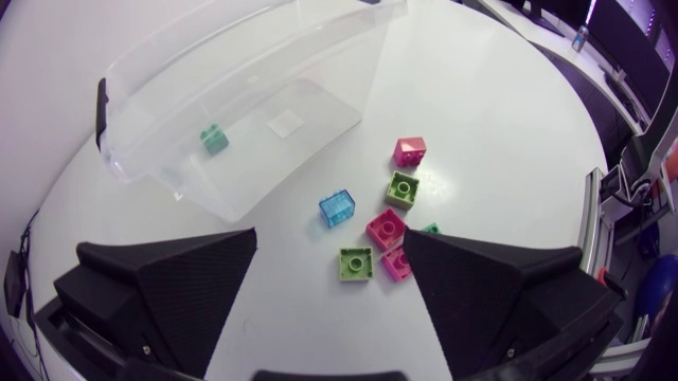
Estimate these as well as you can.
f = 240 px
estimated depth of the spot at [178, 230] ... 10.0 inches.
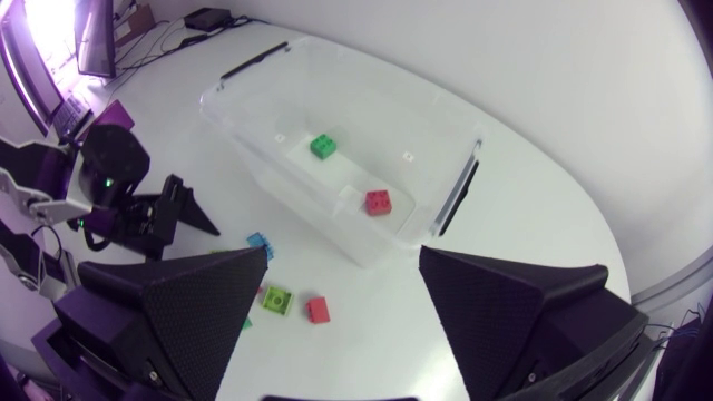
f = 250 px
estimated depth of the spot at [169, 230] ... 7.6 inches.
